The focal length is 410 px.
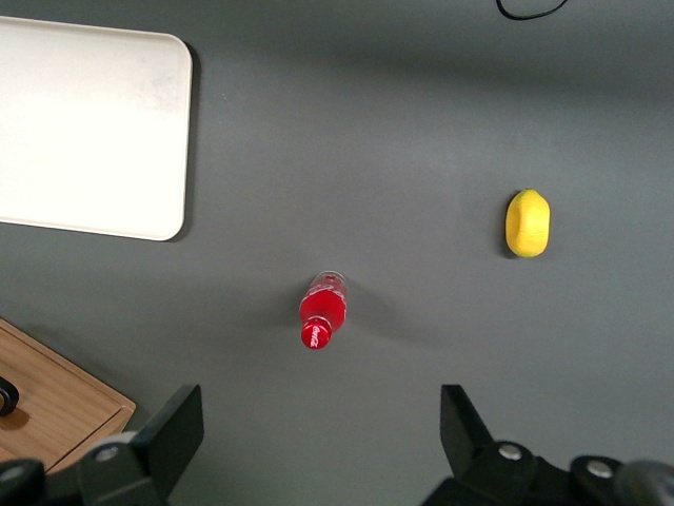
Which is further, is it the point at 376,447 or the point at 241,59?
the point at 376,447

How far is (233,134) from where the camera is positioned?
54.2cm

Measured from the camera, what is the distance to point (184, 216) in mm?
561

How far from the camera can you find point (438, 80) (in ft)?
1.711

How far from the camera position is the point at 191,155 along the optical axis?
0.548 meters

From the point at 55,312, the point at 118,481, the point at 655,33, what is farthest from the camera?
the point at 55,312

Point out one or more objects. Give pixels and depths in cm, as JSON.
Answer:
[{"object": "cabinet", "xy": [57, 405], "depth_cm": 52.3}]

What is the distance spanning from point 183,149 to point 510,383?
56.2cm

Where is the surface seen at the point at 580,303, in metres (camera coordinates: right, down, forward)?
(0.331, 0.069, 0.558)

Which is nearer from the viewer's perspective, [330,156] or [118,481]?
[118,481]

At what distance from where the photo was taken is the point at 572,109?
1.708 feet

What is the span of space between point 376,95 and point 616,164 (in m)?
0.329

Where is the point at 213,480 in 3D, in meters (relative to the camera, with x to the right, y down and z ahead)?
(-0.199, 0.351, 0.623)

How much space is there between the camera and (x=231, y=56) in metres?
0.526

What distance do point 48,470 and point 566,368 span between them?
66.2 cm

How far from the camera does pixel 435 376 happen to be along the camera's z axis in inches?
22.93

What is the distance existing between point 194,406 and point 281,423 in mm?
510

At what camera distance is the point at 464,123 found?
52.8 cm
